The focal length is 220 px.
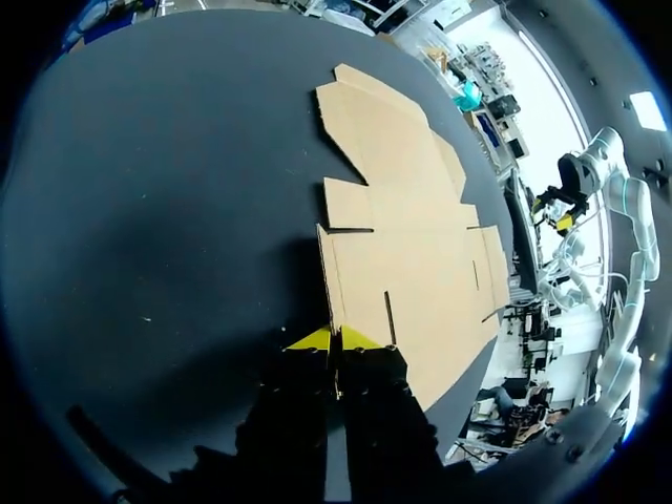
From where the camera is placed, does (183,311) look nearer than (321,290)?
Yes

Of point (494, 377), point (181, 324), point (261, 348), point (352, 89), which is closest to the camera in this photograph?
point (181, 324)

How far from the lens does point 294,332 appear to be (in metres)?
0.117

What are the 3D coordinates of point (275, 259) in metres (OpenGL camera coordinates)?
(-0.035, -0.007, -0.121)

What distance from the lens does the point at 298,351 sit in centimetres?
8.2

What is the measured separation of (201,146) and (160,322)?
0.102 metres

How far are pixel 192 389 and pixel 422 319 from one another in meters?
0.178

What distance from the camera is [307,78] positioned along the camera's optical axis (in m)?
0.172

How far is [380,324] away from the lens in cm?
14.6

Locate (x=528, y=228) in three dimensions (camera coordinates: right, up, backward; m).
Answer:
(1.247, 0.119, -1.048)

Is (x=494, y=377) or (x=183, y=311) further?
(x=494, y=377)

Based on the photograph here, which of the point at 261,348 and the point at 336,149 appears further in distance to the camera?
the point at 336,149

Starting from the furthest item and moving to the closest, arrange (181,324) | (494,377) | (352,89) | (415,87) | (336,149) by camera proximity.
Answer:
(494,377)
(415,87)
(352,89)
(336,149)
(181,324)

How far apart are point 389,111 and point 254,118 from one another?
0.180 meters

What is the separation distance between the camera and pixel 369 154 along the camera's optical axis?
18.8 cm

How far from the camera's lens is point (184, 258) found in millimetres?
92

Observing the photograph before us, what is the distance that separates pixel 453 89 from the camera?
849mm

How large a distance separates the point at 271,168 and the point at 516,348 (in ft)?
16.380

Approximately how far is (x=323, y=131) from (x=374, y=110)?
0.315 feet

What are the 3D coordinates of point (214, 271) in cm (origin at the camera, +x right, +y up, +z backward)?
(-6.3, -1.3, -10.1)

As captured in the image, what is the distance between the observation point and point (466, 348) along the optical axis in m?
0.224

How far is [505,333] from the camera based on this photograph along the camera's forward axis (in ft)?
8.597

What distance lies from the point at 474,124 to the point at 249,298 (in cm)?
156.8
